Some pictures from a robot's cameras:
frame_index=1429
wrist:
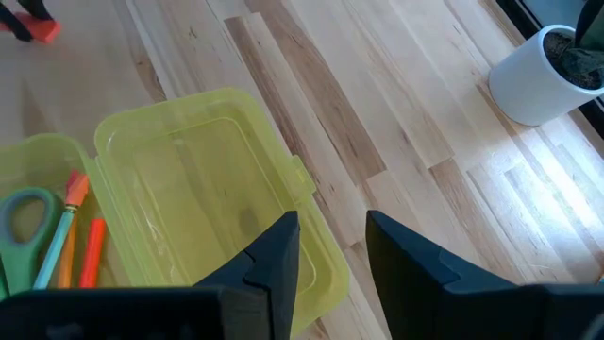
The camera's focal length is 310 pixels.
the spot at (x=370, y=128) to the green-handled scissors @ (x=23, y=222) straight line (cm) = 32.1
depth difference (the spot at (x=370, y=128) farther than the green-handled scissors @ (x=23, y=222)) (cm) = 10.5
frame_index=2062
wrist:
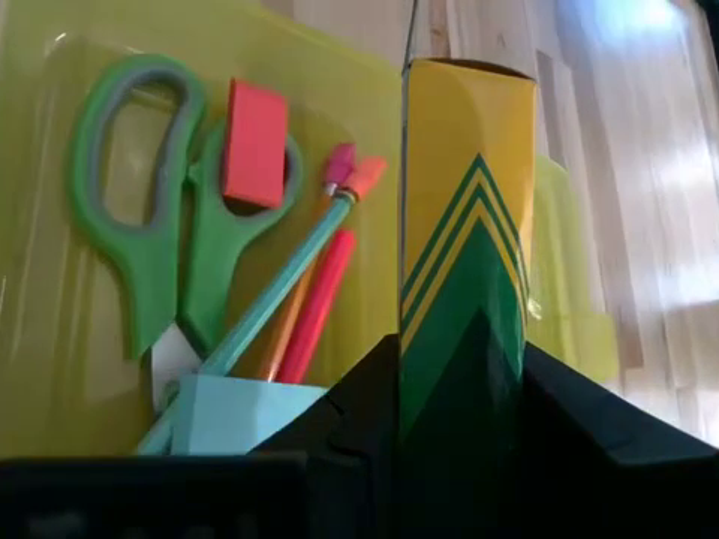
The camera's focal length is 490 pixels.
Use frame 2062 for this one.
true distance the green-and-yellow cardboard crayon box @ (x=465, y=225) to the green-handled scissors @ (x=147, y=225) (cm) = 12.6
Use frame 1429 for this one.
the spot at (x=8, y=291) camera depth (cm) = 21.7
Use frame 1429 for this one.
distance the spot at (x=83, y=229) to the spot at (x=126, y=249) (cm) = 3.8
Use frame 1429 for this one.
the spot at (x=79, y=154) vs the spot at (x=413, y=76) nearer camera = spot at (x=79, y=154)
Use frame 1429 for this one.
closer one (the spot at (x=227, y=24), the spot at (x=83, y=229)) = spot at (x=83, y=229)
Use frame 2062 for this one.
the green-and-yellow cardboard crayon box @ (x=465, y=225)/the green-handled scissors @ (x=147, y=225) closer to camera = green-and-yellow cardboard crayon box
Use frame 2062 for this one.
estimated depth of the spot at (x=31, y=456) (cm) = 14.4
